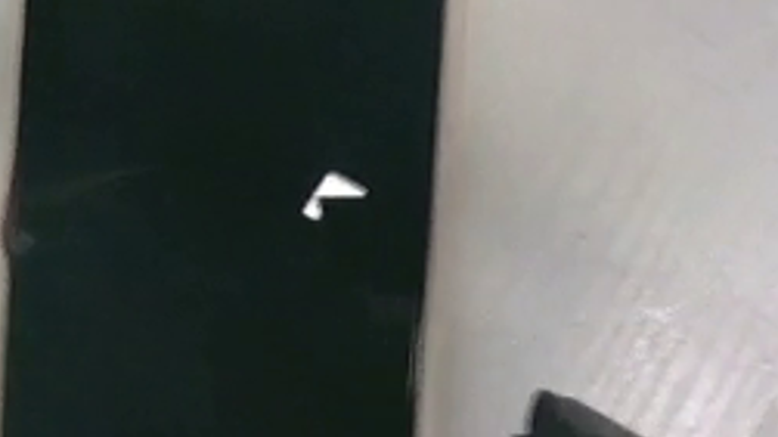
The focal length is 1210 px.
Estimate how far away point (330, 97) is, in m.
0.201
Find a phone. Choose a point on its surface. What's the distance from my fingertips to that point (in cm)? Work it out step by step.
Where the fingertips would meet: at (206, 429), depth: about 14.9 cm
Phone: at (230, 51), depth: about 20.4 cm
Forward = object depth - fingertip depth = 20.4 - 14.9 = 5.5 cm
Right of the fingertips: about 0.4 cm
Down from the fingertips: about -5.7 cm
Straight-line distance = sqrt(forward^2 + right^2 + down^2) = sqrt(5.5^2 + 0.4^2 + (-5.7)^2) = 7.9 cm
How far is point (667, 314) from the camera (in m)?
0.199
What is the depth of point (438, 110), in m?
0.201
